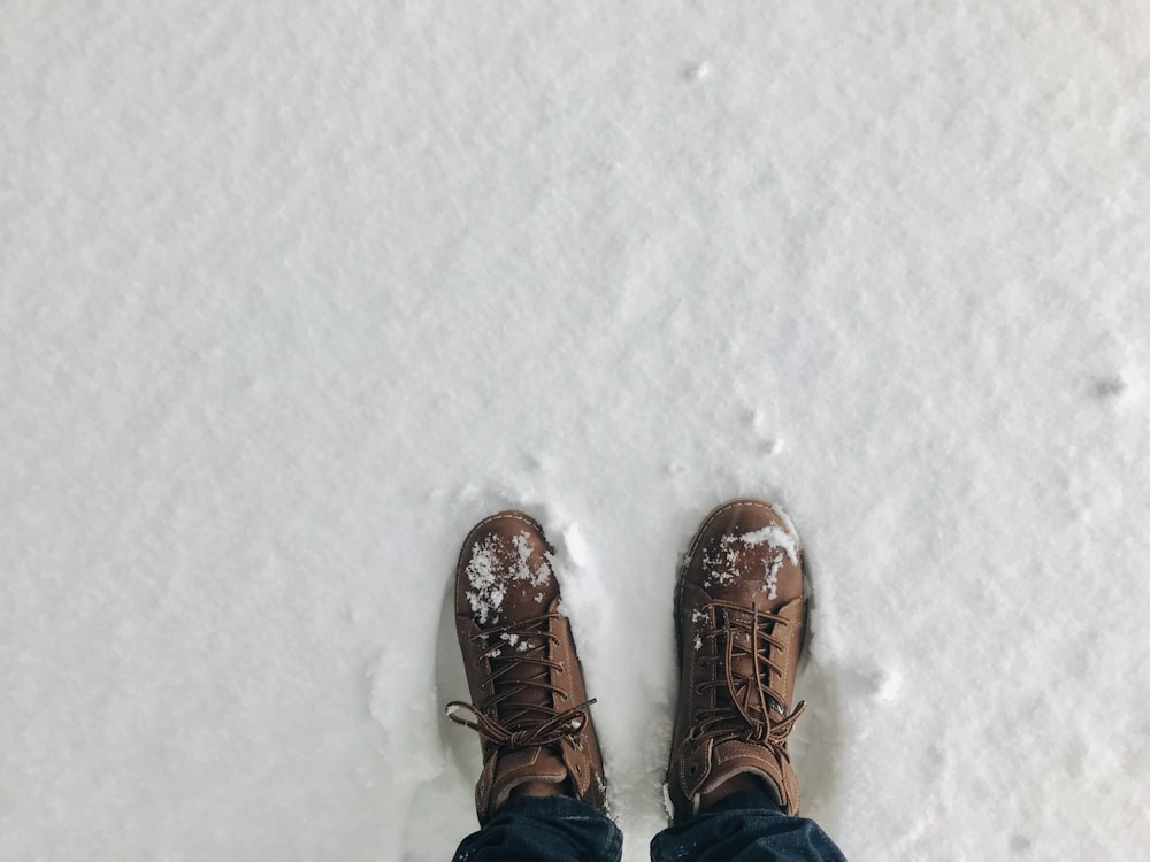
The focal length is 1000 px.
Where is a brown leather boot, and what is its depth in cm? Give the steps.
Position in the image: (736, 656)
Edge pixels: (697, 813), (752, 500)
Size in the image = √((752 - 697)² + (813 - 500)²) = 318 px
Real size ≈ 26.0 cm
Distance = focal length · real size / size in the image = 1000 · 26.0 / 318 = 81.8 cm
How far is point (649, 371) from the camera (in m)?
0.816
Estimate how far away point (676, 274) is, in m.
0.818
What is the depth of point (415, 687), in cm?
83.8
